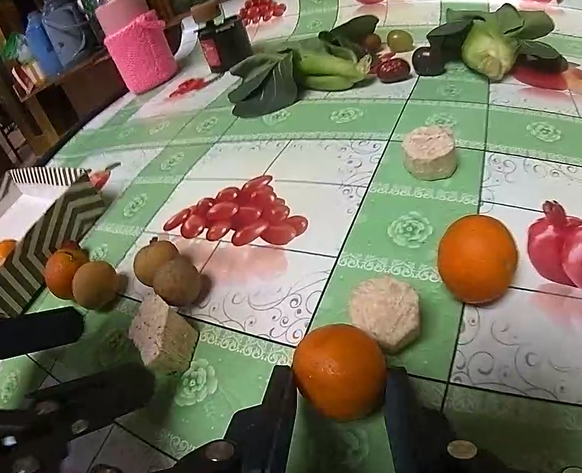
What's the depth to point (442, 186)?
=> Roughly 7.4 inches.
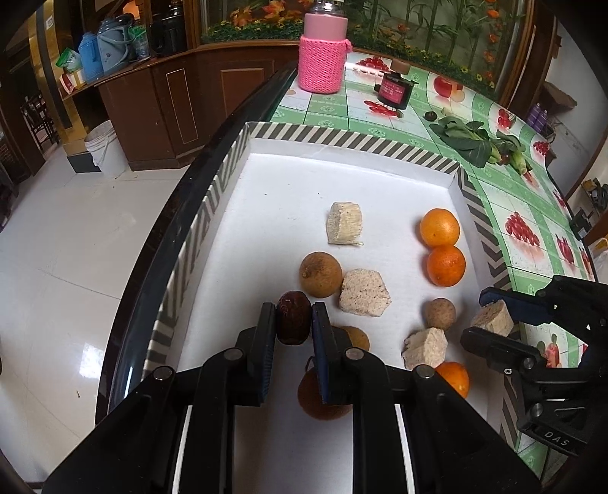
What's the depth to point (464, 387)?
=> Roughly 3.6 inches.
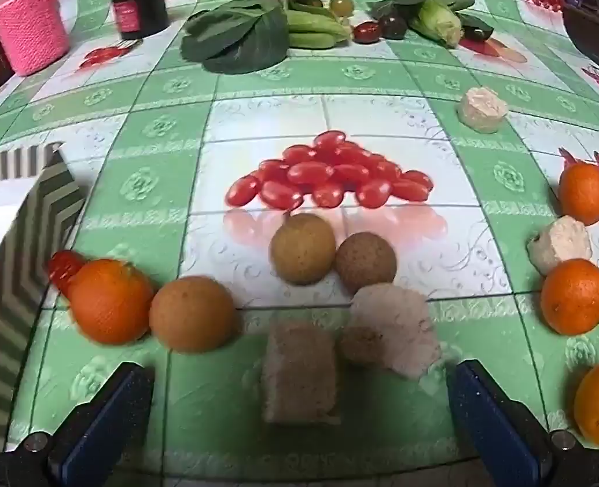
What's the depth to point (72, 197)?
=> Roughly 5.8 inches.
